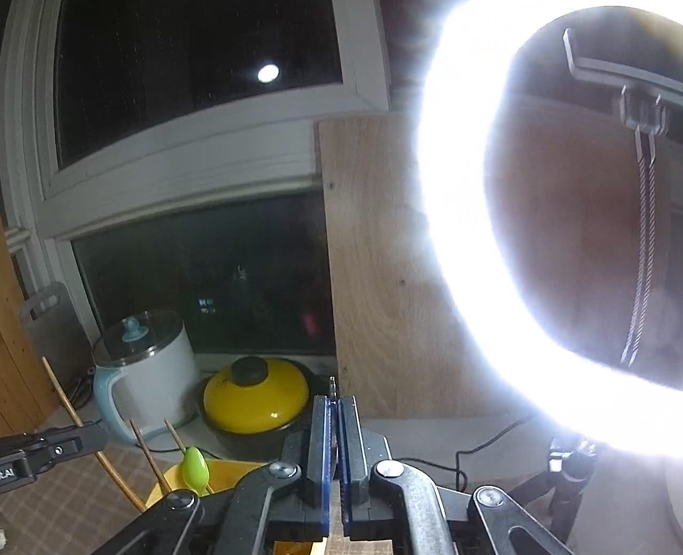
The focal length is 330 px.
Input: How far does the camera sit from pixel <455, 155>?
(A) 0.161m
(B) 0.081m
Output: A
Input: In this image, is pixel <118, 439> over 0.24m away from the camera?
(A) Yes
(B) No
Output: A
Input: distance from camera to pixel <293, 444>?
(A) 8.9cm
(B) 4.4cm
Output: A
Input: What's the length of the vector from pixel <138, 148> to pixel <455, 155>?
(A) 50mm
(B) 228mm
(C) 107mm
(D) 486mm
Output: D
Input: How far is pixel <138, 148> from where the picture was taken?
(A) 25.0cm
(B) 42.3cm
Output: B
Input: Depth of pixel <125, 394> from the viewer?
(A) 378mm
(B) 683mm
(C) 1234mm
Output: A
